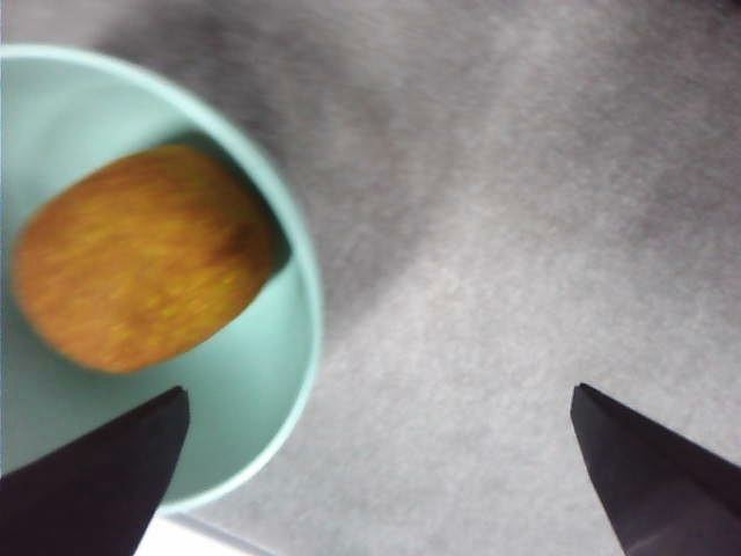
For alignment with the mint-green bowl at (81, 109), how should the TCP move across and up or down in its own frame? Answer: Left by 85 millimetres / up by 63 millimetres
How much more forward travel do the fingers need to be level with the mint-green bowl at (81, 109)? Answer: Approx. 51 millimetres
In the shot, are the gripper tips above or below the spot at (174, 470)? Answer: Above
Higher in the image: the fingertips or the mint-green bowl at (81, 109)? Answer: The mint-green bowl at (81, 109)
